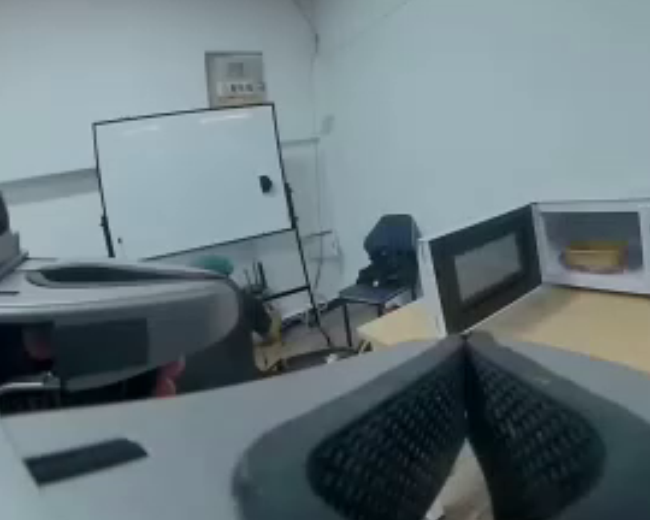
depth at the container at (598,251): 0.71 m.
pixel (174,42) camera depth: 2.46 m.
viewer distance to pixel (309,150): 2.90 m.
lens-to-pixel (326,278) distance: 3.10 m.
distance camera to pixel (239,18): 2.55 m.
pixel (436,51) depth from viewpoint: 1.57 m.
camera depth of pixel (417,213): 2.09 m.
